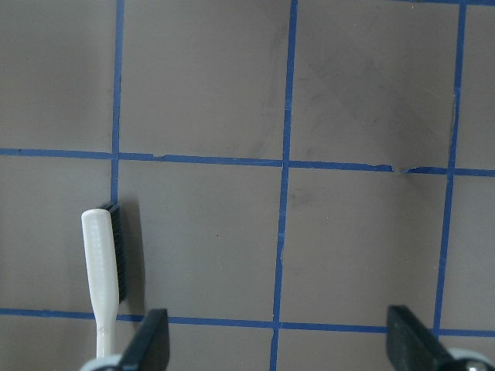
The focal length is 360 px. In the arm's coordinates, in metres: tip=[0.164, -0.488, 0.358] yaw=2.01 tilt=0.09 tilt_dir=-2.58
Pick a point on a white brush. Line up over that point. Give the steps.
White brush: at (97, 219)
Spot straight below the gripper: (261, 223)
Gap right in the image ~ -0.213 m
Gap up in the image ~ 0.015 m
Image right, in the arm's axes = (cos(yaw), sin(yaw)) = (cos(2.01), sin(2.01)) = (-0.425, 0.905)
Image up, in the arm's axes = (-sin(yaw), cos(yaw)) = (-0.905, -0.425)
Move = gap right * image right + gap up * image up = -0.213 * (-0.425, 0.905) + 0.015 * (-0.905, -0.425) = (0.077, -0.199) m
Target = tip + move = (0.164, -0.488) + (0.077, -0.199) = (0.241, -0.687) m
Distance to move = sqrt(0.077**2 + (-0.199)**2) = 0.213 m
Lined up before the move (within 0.02 m)? 0.213 >= 0.02, so no
